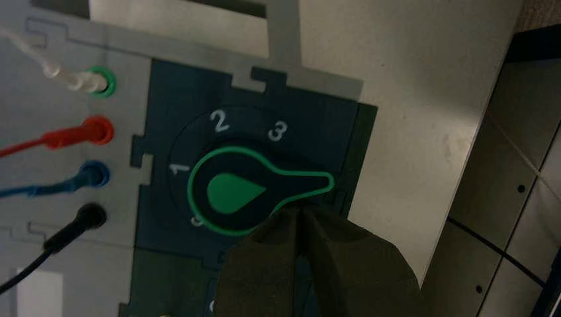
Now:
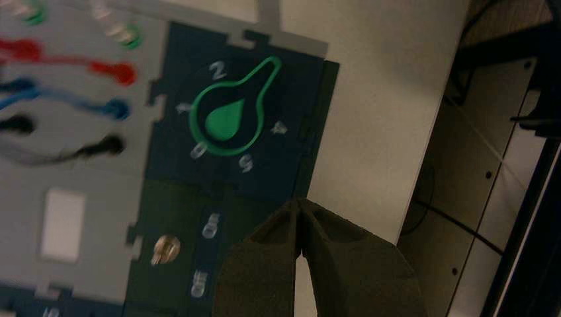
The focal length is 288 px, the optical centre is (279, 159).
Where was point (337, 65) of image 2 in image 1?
[375, 108]
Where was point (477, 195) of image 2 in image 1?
[507, 211]
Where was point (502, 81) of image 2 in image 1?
[541, 83]
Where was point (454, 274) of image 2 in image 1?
[479, 292]
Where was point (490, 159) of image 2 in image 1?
[524, 172]
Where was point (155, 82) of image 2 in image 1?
[140, 139]
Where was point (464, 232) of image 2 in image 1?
[491, 250]
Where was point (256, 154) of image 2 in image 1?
hidden
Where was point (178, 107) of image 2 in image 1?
[173, 166]
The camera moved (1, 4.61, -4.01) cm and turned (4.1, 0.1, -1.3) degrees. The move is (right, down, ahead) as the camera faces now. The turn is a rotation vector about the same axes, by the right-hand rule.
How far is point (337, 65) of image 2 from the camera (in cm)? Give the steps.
Match in image 1: (375, 108)
Lens distortion: small
Without the rotation = (375, 108) rotated by (-4.1, -0.1, 1.3) degrees = (374, 131)
Disparity in y = 131 - 65 = 66 px
Pixels from centre = 131 - 159 = -28 px
Depth = (focal length * move down - pixels from centre * move ahead) / disparity = (288 * 4.61 - (-28) * (-4.01)) / 66 = (1327.68 - 112.28) / 66 = 1215.4 / 66 = 18.4 cm
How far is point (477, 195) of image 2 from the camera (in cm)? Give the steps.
Match in image 1: (507, 211)
Lens distortion: small
Without the rotation = (507, 211) rotated by (-4.1, -0.1, 1.3) degrees = (508, 238)
Disparity in y = 238 - 195 = 43 px
Pixels from centre = 238 - 159 = 79 px
Depth = (focal length * move down - pixels from centre * move ahead) / disparity = (288 * 4.61 - 79 * (-4.01)) / 43 = (1327.68 - (-316.79)) / 43 = 1644.47 / 43 = 38.2 cm
